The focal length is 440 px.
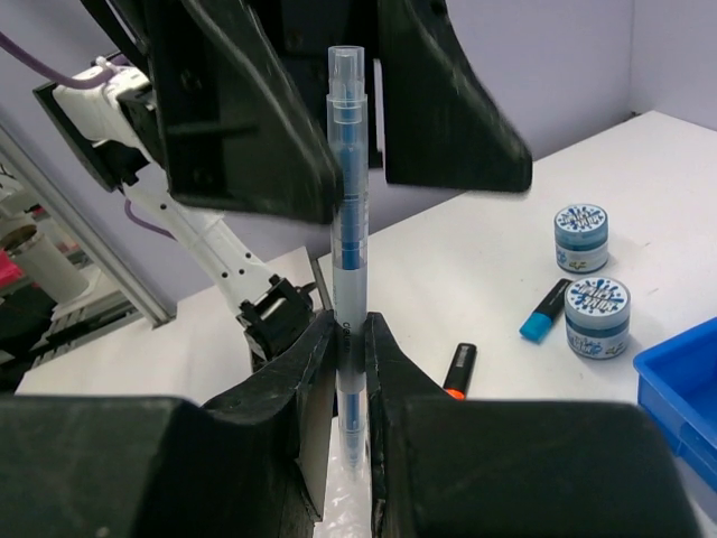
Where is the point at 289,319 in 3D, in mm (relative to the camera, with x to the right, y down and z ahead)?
(-94, 64, 524)

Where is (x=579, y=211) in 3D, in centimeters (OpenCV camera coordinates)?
(27.8, -7.2, 57.6)

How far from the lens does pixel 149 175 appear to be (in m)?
0.478

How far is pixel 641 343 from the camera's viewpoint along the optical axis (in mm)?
482

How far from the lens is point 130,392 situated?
69.7 centimetres

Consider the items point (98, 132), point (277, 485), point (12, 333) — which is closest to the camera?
point (277, 485)

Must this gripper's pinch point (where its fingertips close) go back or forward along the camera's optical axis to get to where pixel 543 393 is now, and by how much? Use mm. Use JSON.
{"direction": "forward", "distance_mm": 328}

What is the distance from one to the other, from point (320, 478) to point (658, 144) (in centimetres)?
85.1

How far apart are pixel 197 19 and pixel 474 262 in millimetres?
593

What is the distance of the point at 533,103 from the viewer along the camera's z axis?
0.820m

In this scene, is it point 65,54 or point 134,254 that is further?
point 134,254

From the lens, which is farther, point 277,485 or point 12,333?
point 12,333

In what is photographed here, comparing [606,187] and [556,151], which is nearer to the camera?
[606,187]

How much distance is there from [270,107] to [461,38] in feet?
2.368

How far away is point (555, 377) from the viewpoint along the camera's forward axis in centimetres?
48.6

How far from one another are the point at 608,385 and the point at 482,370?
0.134 metres

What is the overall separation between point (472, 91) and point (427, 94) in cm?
1.9

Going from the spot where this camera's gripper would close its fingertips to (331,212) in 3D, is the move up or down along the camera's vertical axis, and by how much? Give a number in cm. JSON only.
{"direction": "up", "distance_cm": 3.1}

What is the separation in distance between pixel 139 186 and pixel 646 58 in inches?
34.17

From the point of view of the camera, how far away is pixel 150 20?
131 millimetres

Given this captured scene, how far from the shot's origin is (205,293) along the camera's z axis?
0.845m

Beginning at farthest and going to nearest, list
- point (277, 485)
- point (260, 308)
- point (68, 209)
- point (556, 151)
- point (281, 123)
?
point (556, 151) → point (68, 209) → point (260, 308) → point (281, 123) → point (277, 485)

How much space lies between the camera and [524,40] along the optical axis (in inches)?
29.63

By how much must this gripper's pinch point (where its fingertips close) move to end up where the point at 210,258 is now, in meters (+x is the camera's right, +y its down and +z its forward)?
(-0.174, -0.028, 0.350)

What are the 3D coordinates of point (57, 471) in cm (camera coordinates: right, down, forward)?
(-2.2, 1.4, 3.0)

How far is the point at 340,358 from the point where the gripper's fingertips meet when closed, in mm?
13

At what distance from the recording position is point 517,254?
654 mm
